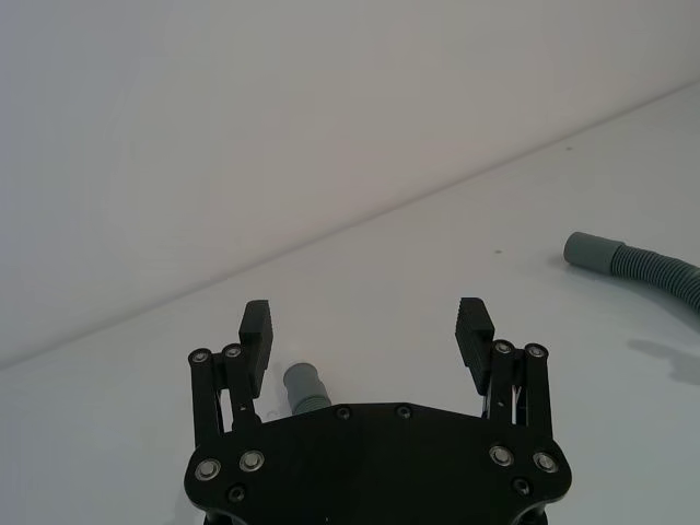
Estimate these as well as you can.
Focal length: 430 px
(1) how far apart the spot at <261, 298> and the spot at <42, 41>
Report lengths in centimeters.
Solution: 24.0
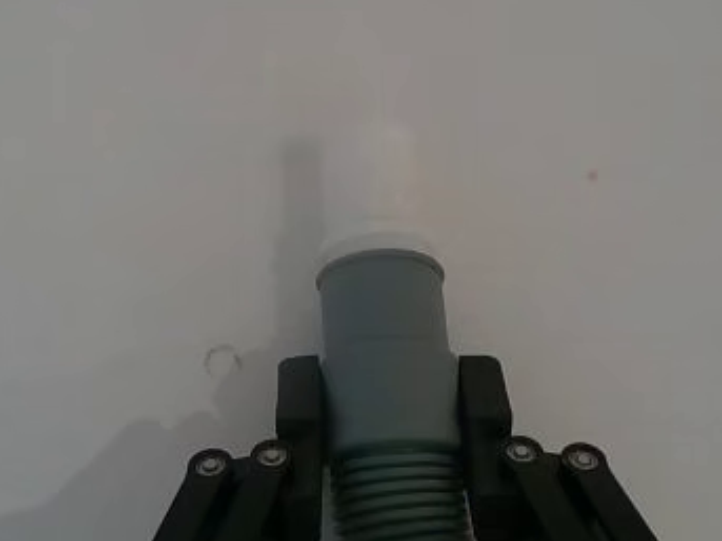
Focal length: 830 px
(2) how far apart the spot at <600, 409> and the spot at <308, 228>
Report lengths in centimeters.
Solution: 7.4
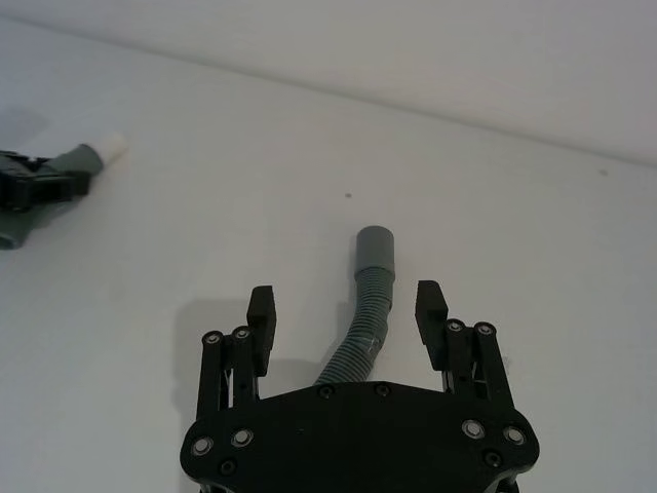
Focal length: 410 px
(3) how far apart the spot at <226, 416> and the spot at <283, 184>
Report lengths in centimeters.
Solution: 23.7
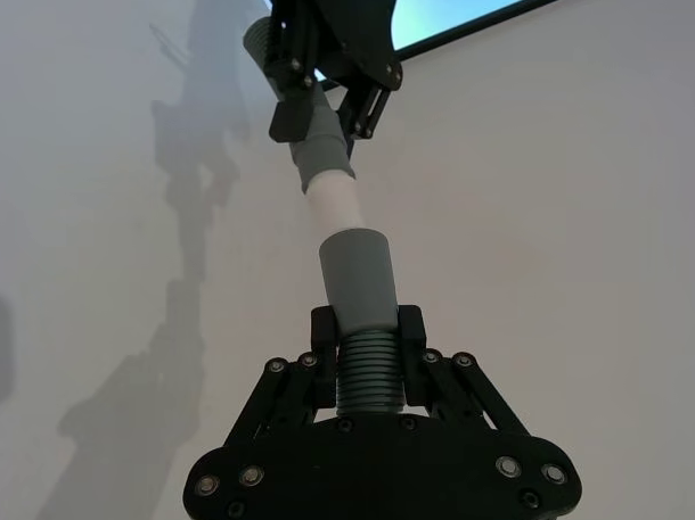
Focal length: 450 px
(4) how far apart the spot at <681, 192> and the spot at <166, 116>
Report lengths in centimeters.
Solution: 53.5
